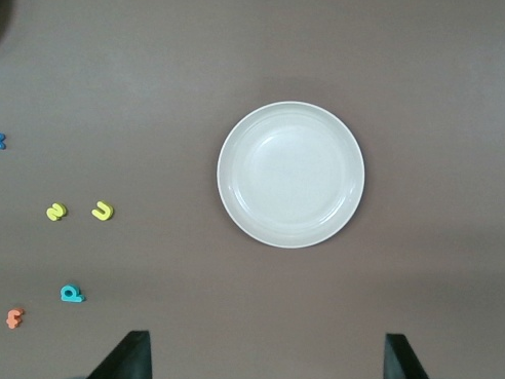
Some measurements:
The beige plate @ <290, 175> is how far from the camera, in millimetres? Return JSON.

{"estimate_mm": 553}

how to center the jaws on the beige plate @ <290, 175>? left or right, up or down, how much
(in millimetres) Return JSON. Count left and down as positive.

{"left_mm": -6, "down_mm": -46}

